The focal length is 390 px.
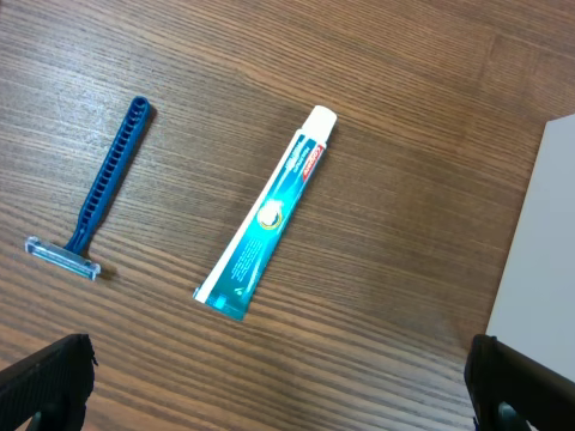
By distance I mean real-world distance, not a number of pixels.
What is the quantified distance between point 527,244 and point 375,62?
16.0cm

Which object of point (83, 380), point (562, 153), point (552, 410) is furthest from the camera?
point (562, 153)

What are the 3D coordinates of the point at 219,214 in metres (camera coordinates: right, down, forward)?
(-0.044, 0.000, 0.251)

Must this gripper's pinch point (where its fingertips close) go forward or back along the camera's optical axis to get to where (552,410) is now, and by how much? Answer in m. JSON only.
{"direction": "back", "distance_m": 0.029}

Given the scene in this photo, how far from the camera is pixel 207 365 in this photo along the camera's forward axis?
24.9 cm

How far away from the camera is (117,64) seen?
0.244 m

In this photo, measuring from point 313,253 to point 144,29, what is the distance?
0.594 ft

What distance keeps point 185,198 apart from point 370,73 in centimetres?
15.1

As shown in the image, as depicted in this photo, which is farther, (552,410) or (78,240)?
(78,240)

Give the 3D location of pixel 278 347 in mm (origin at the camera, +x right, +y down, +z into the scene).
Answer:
(-6, 87, 255)

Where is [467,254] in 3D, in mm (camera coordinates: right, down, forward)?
(127, 27, 274)

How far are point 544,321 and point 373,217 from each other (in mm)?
117

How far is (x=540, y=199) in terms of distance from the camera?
264mm

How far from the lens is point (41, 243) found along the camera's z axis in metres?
0.226

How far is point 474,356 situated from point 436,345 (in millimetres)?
195

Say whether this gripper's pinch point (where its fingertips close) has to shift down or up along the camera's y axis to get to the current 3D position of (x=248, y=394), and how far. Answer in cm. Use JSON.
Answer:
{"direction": "down", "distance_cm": 8.3}

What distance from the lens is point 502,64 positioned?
0.918 ft

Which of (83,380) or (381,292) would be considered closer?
(83,380)

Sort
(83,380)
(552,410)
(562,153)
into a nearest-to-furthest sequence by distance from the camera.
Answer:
(552,410)
(83,380)
(562,153)

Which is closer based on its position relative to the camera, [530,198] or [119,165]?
[119,165]

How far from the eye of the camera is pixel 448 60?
274mm

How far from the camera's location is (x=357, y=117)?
0.868 feet

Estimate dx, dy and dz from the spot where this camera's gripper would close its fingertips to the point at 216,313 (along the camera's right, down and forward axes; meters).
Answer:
(-0.044, 0.029, 0.155)

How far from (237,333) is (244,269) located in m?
0.044

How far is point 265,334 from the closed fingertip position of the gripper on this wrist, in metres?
0.166

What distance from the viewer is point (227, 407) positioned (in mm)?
251

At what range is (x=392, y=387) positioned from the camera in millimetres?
265
